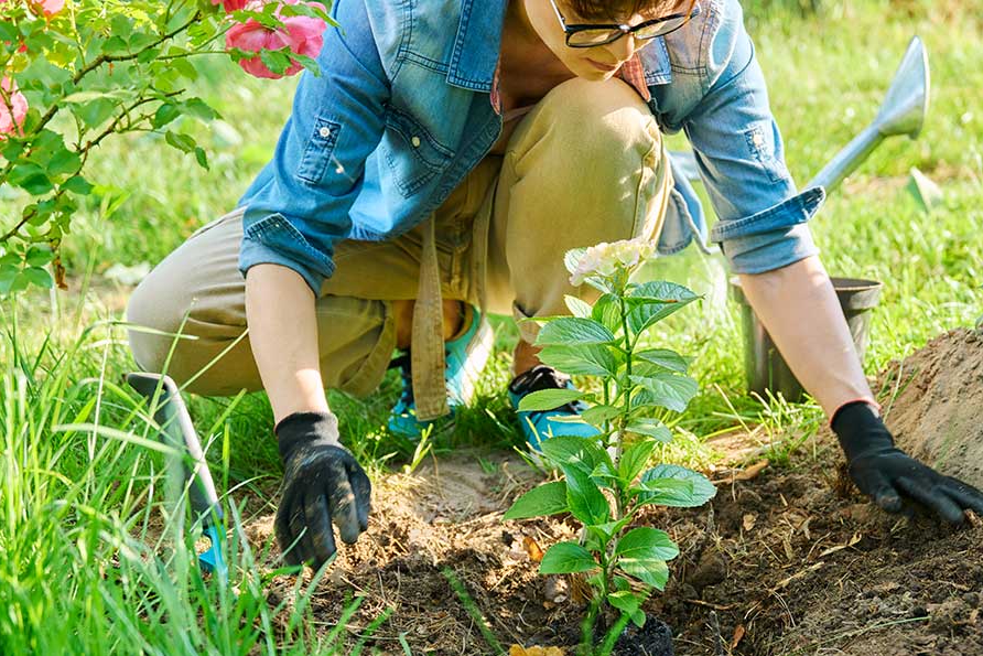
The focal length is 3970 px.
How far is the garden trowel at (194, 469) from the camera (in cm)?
382.2
